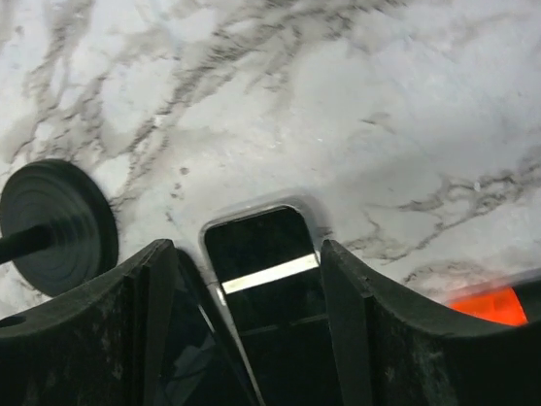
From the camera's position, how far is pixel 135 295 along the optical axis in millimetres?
99

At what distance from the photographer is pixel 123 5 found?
236 millimetres

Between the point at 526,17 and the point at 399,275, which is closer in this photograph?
the point at 526,17

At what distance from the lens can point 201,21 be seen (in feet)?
0.72

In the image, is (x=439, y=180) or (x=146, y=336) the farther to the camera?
(x=439, y=180)

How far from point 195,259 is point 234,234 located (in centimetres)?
4.4

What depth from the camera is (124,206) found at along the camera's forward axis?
10.68 inches

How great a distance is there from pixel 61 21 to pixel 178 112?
0.11m

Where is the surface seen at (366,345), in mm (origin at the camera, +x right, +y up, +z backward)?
(21, -31, -83)

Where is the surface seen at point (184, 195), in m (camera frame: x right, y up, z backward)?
(-0.057, 0.005, -0.252)

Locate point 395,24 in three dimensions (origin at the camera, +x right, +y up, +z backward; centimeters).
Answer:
(6.2, 8.8, -18.7)

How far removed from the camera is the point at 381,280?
10.1 centimetres

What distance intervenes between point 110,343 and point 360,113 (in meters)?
0.17

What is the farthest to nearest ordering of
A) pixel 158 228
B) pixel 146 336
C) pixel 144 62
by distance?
pixel 158 228 → pixel 144 62 → pixel 146 336

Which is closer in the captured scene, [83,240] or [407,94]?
[407,94]

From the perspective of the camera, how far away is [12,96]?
286 mm

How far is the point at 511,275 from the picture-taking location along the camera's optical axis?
19.5 centimetres

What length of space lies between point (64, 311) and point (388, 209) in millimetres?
170

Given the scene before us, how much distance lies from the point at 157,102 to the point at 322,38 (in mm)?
111

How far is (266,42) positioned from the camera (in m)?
0.21

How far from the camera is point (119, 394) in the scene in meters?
0.09

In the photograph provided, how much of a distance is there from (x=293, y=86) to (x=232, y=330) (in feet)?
0.53

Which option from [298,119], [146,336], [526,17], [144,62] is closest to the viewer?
[146,336]
